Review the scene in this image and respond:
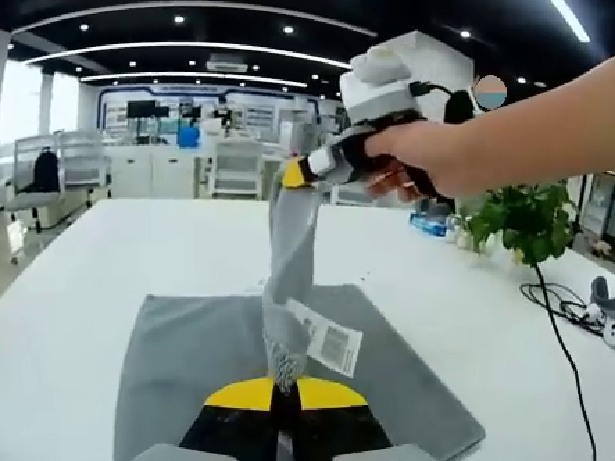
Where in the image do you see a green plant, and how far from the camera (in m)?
[526, 218], 0.642 m

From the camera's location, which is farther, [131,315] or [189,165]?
[189,165]

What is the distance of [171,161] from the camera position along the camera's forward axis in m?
2.356

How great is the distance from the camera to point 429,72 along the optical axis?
9.465ft

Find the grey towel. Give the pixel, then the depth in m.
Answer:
[196, 357], 0.310 m

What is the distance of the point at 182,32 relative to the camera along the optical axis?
3.859 metres

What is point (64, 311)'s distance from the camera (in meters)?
0.313

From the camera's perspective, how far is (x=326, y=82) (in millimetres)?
5687

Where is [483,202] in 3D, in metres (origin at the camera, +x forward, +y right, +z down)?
(0.779, 0.536, -0.092)

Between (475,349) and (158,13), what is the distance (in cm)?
502.1

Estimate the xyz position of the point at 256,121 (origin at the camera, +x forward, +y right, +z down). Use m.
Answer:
(5.851, -1.065, -2.299)

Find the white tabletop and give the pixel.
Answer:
(28, 321)

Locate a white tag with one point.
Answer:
[328, 339]

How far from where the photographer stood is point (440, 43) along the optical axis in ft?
9.286

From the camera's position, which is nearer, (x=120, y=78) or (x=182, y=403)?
(x=182, y=403)

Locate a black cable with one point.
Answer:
[568,349]

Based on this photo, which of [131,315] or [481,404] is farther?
[131,315]

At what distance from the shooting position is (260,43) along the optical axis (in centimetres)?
452.5

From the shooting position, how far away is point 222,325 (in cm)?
37.8

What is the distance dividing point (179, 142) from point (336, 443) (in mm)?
3500

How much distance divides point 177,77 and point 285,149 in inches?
152.22

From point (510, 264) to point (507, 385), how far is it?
648 mm
